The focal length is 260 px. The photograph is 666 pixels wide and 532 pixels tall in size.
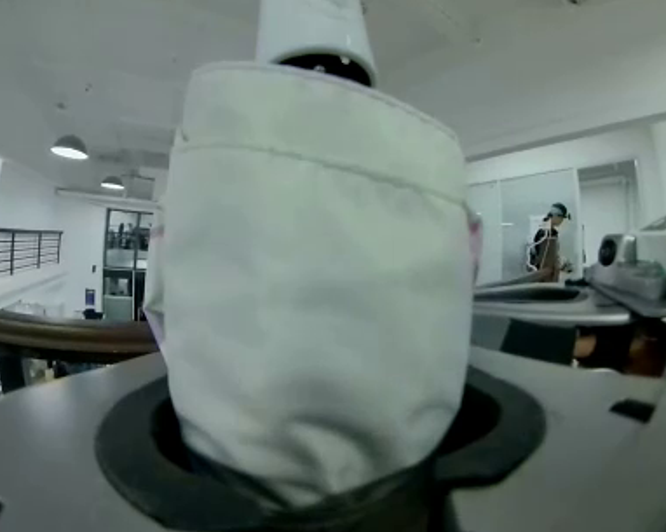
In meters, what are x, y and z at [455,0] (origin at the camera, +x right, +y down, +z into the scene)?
(1.357, -2.680, 1.743)

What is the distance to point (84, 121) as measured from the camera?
3.103 meters

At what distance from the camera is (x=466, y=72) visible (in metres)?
2.419

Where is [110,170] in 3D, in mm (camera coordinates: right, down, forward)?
(-4939, -1894, 4463)

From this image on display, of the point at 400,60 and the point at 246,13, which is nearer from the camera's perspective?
the point at 246,13

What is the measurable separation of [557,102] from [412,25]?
1784 millimetres

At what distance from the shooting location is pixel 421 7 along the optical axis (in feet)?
6.177

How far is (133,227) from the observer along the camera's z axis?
5.697 metres

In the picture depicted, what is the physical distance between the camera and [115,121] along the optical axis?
11.012 ft

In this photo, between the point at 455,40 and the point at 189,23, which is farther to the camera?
the point at 455,40

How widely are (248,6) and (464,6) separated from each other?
2388 mm

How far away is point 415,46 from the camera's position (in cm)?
250.4

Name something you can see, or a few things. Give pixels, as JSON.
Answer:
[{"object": "umbrella", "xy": [312, 285]}]

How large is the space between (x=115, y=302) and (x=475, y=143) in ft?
27.097

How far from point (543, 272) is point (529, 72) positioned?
201.3 cm

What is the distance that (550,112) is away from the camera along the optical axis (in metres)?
1.838

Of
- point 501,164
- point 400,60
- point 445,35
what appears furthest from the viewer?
point 501,164

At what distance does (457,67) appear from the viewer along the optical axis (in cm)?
247.7
